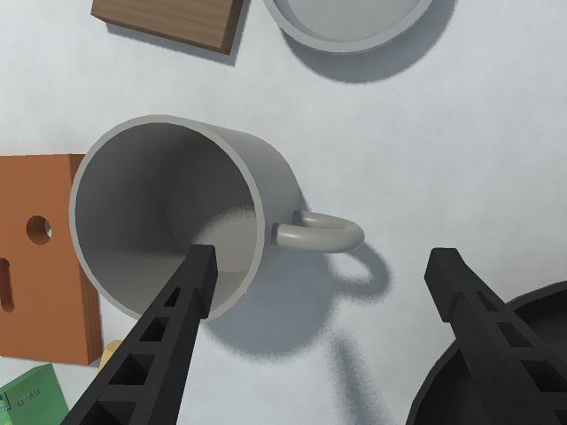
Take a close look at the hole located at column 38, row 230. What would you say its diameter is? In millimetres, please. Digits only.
19
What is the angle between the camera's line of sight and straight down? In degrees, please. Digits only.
15
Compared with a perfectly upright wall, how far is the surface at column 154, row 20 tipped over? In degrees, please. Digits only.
90
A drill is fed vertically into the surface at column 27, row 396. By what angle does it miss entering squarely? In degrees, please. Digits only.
90
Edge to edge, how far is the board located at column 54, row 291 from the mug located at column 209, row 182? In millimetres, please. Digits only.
53
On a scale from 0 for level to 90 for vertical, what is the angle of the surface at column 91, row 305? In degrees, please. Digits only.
90
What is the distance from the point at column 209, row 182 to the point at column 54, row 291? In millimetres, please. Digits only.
126
